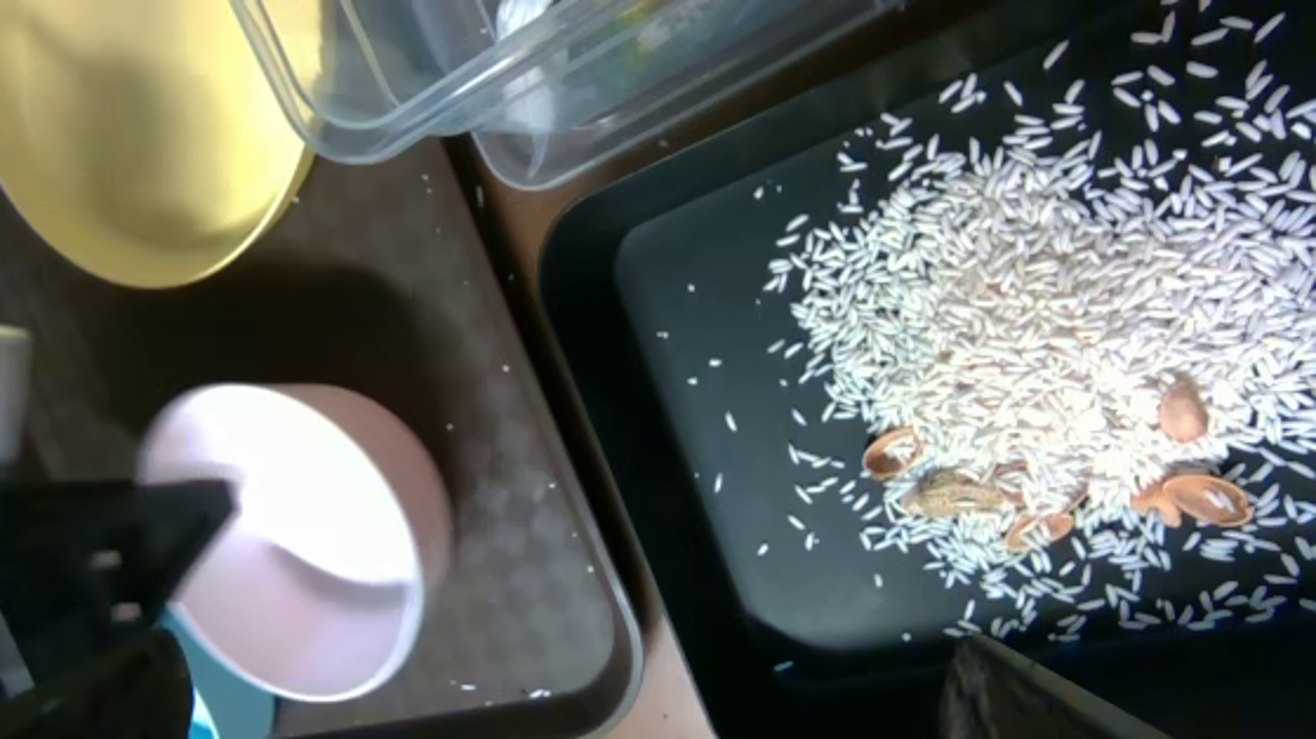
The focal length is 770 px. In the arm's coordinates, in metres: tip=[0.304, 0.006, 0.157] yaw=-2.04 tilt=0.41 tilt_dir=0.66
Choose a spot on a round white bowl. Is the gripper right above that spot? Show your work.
Round white bowl: pixel (297, 601)
Spot straight below the gripper: (745, 411)
Gap right in the image ≈ -0.164 m
Gap up in the image ≈ -0.086 m
Image right, in the arm's axes = (cos(yaw), sin(yaw)) = (cos(-2.04), sin(-2.04)) = (-0.452, -0.892)
Image up, in the arm's axes = (-sin(yaw), cos(yaw)) = (0.892, -0.452)
Move = gap right × image right + gap up × image up = -0.164 × (-0.452, -0.892) + (-0.086) × (0.892, -0.452) = (-0.003, 0.185) m
Target = tip + move = (0.304, 0.006) + (-0.003, 0.185) = (0.301, 0.191) m
Length of the move = √((-0.003)² + 0.185²) = 0.185 m
Lined up (within 0.02 m)? 0.185 ≥ 0.02, so no
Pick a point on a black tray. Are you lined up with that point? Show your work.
Black tray: pixel (815, 681)
Spot straight below the gripper: (745, 411)
Gap right in the image ≈ 0.029 m
Gap up in the image ≈ -0.091 m
Image right, in the arm's axes = (cos(yaw), sin(yaw)) = (cos(-2.04), sin(-2.04)) = (-0.452, -0.892)
Image up, in the arm's axes = (-sin(yaw), cos(yaw)) = (0.892, -0.452)
Move = gap right × image right + gap up × image up = 0.029 × (-0.452, -0.892) + (-0.091) × (0.892, -0.452) = (-0.094, 0.015) m
Target = tip + move = (0.304, 0.006) + (-0.094, 0.015) = (0.210, 0.021) m
Length of the move = √((-0.094)² + 0.015²) = 0.095 m
Lined up (within 0.02 m)? 0.095 ≥ 0.02, so no
